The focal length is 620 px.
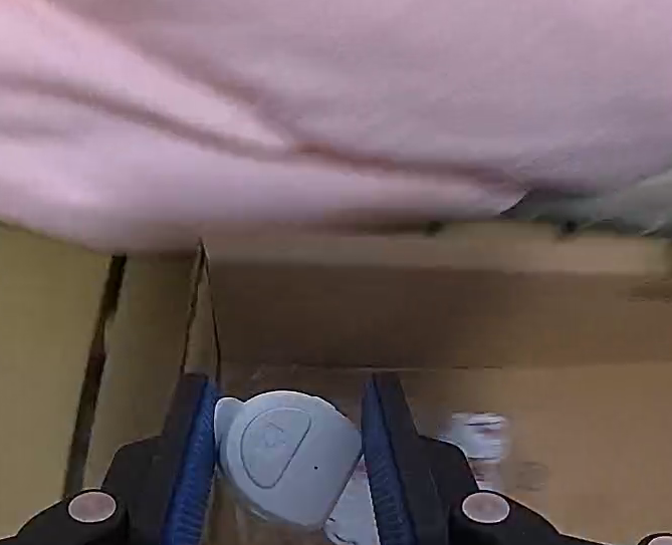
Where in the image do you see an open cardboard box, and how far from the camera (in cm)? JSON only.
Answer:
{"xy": [492, 297], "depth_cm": 17.0}

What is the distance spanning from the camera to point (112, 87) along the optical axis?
14.4cm

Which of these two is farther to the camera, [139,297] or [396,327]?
[139,297]

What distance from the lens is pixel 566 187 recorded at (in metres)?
0.19

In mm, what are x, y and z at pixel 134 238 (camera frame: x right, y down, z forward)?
(-63, -10, 187)

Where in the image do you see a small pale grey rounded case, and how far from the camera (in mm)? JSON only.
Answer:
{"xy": [280, 468], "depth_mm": 112}

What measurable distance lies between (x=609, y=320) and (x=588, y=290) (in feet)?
0.08

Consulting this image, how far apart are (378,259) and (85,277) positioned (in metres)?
0.11

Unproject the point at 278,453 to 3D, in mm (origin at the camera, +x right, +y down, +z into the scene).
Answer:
(-10, 34, 112)

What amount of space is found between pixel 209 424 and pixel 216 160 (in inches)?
3.11

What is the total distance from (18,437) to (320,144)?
13.4 cm

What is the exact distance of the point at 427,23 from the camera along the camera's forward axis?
0.13 metres

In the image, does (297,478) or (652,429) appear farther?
(652,429)

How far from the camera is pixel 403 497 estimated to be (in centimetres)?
8.9

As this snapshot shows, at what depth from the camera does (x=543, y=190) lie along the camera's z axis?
0.19m

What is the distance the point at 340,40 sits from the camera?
133 millimetres

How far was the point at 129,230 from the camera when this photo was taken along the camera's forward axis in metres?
0.18

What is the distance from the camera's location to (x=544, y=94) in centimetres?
14.7

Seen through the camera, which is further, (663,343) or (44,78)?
(663,343)
